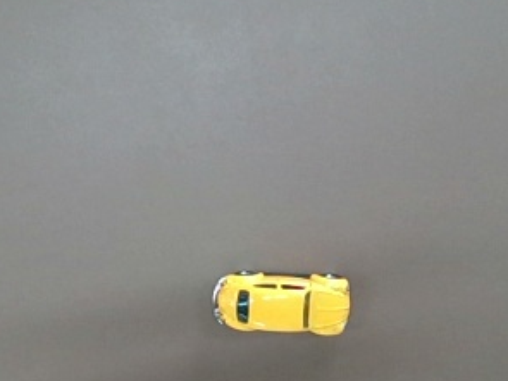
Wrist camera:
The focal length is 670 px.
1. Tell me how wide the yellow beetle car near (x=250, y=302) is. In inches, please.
1.8
